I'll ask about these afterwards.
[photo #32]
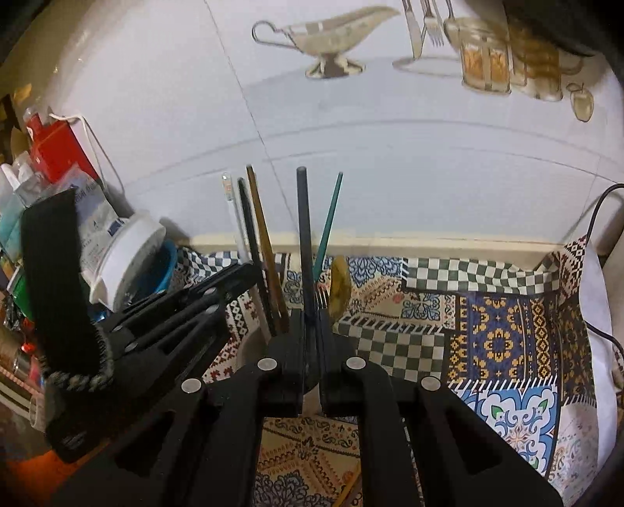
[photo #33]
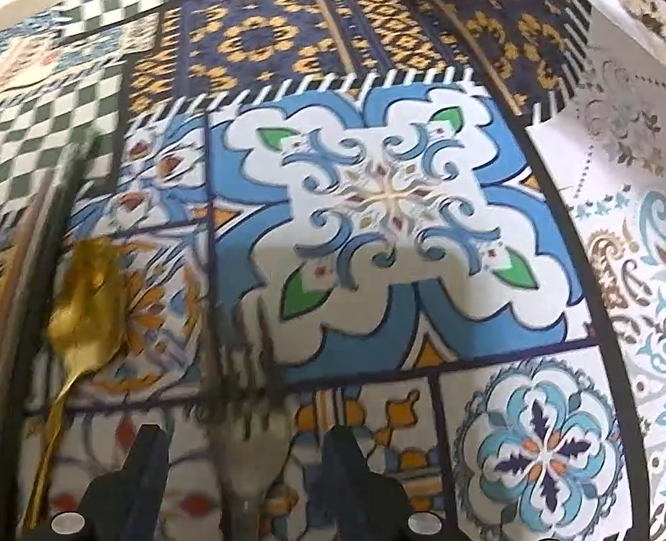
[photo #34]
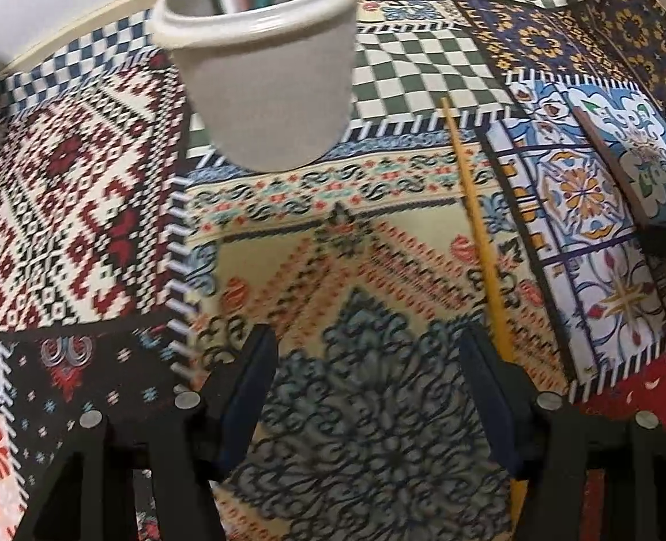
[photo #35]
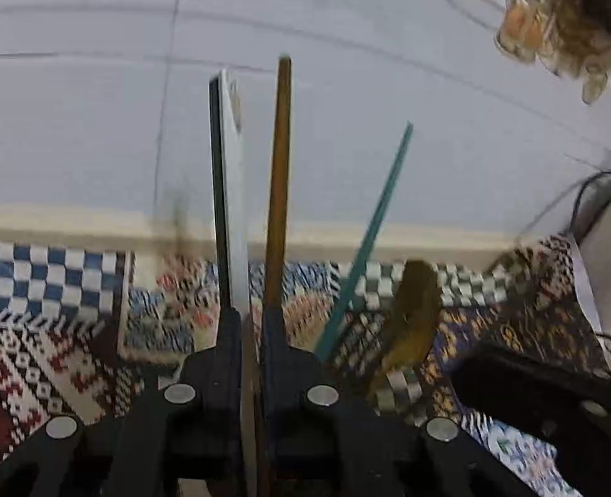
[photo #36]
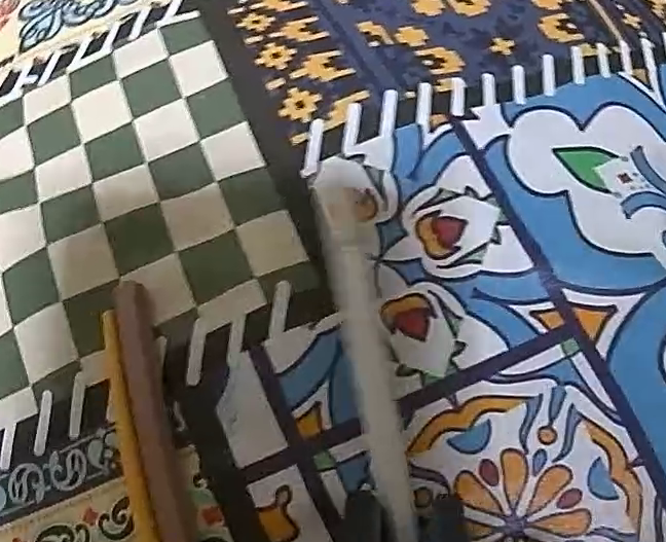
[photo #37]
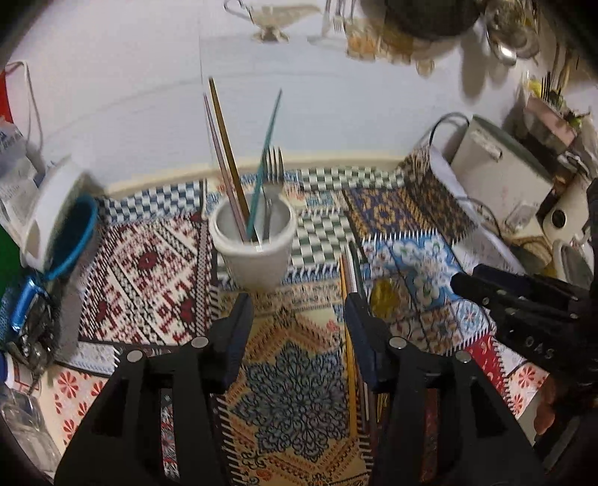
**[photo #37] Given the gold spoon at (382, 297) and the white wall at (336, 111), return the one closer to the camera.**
The gold spoon.

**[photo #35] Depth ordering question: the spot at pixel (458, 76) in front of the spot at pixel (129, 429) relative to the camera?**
No.

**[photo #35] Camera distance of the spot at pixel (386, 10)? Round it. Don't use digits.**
Twenty centimetres.

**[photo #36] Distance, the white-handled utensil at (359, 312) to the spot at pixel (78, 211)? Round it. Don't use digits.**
Eight centimetres.

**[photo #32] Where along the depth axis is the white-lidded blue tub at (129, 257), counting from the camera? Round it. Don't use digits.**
Twenty-eight centimetres.

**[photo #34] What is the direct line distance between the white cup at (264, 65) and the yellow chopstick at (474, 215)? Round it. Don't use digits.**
Twelve centimetres.

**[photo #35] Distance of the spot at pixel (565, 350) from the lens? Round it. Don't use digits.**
Thirty-two centimetres.

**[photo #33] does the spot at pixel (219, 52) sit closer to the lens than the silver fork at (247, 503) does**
No.

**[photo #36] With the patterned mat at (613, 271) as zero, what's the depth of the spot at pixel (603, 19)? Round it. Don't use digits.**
Four centimetres.

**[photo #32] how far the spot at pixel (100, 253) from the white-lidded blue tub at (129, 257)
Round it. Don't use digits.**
Nine centimetres.

